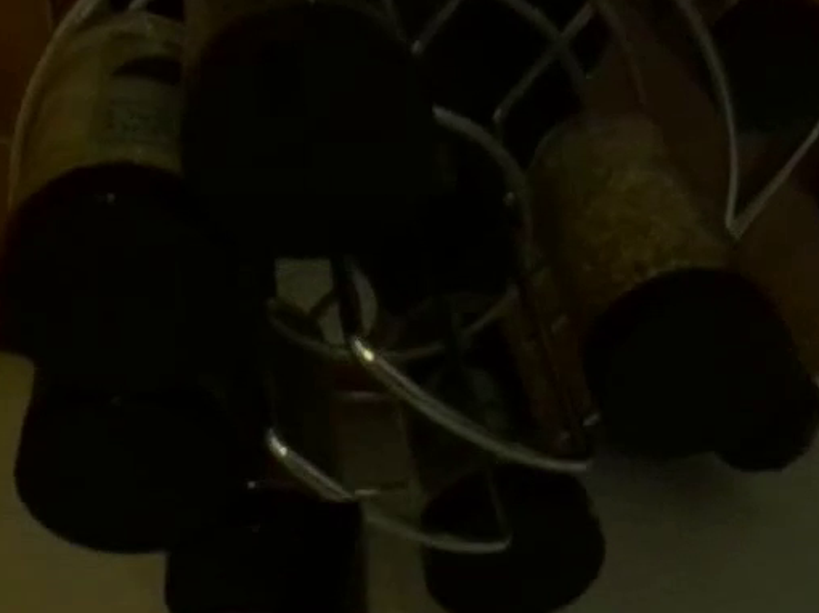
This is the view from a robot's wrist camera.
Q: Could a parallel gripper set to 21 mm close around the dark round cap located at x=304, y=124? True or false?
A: false
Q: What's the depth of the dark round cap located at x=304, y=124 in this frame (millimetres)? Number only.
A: 204
